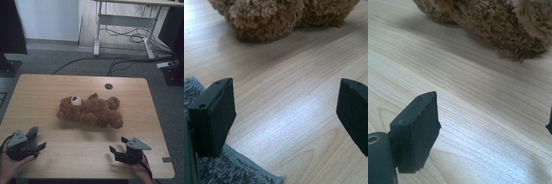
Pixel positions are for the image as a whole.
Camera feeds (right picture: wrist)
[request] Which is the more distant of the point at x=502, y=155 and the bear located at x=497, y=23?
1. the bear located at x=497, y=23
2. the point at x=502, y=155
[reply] 1
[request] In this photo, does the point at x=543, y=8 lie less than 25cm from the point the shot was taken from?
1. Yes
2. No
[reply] 1
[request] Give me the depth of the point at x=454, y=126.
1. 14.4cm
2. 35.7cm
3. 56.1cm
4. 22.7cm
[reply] 1
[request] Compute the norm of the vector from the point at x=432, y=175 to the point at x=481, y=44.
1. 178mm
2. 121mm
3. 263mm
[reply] 1
